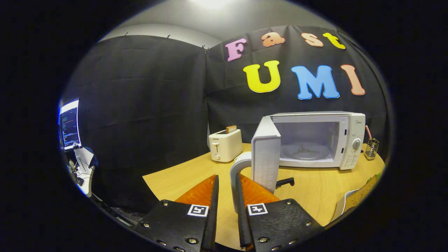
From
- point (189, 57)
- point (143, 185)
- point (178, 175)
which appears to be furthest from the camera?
point (189, 57)

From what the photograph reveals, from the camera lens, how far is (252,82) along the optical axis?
2.776 ft

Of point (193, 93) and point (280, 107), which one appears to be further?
point (193, 93)

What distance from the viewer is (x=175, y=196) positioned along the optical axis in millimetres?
276

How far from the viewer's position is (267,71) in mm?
750

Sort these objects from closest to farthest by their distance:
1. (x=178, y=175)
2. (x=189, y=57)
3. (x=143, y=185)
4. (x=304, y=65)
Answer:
(x=178, y=175), (x=304, y=65), (x=143, y=185), (x=189, y=57)

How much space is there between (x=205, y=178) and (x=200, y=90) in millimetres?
939

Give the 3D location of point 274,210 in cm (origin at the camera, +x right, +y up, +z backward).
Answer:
(3.3, -6.5, -5.7)

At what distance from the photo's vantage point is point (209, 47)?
41.51 inches

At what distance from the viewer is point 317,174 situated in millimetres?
297

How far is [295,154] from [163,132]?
2.967 ft

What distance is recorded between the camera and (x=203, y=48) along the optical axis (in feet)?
3.423

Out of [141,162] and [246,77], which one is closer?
[141,162]

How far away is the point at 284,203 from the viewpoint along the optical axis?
0.062 metres

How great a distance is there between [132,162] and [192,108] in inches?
29.40

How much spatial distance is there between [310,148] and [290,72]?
2.037 feet

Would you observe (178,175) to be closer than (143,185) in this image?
Yes

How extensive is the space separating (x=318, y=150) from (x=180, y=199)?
581 millimetres

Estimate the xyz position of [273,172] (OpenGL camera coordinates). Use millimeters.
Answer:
(50, -52, -109)

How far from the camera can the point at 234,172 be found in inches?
5.39

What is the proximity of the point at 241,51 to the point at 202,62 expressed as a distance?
45.3 cm

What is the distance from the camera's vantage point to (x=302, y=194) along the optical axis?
0.730ft

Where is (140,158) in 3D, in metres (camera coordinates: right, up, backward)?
(-0.655, -0.237, -0.658)
